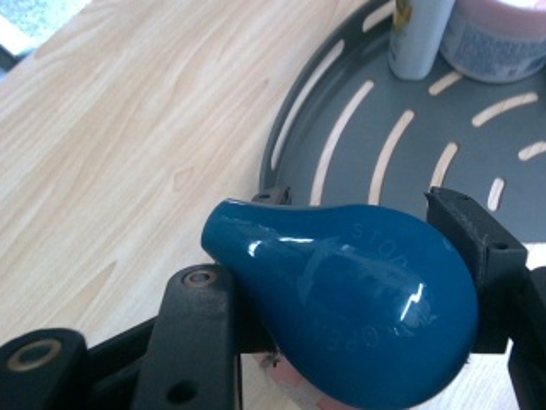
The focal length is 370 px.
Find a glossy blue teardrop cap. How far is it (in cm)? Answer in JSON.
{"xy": [354, 279], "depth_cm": 7.2}
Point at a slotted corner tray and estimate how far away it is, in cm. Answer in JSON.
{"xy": [377, 137], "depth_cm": 27.3}
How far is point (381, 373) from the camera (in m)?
0.069
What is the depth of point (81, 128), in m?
0.292
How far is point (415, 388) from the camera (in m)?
0.070
